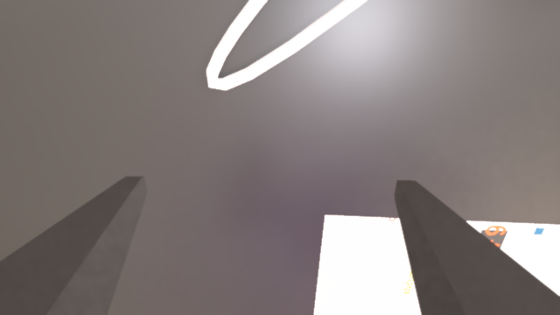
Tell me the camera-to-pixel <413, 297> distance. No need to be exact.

~30 cm

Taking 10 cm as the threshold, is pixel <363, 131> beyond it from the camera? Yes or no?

yes

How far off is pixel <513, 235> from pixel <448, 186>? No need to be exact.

~6 cm

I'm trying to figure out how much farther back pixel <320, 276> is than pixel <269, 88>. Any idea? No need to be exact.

~7 cm

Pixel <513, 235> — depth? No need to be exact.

~27 cm

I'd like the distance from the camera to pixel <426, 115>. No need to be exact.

~22 cm

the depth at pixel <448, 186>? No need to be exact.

~25 cm

